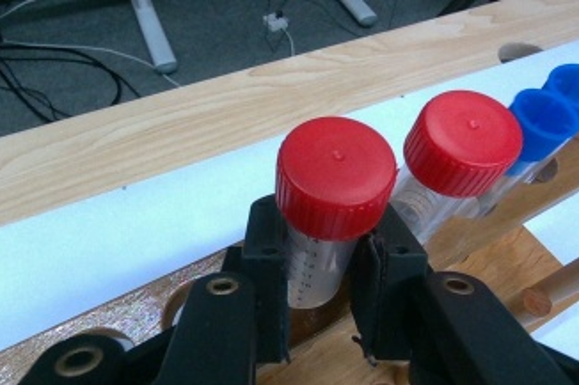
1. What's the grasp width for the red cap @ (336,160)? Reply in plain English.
The estimated width of the red cap @ (336,160) is 2.1 cm.
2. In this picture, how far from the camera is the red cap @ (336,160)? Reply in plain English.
The distance from the camera to the red cap @ (336,160) is 7.0 cm.
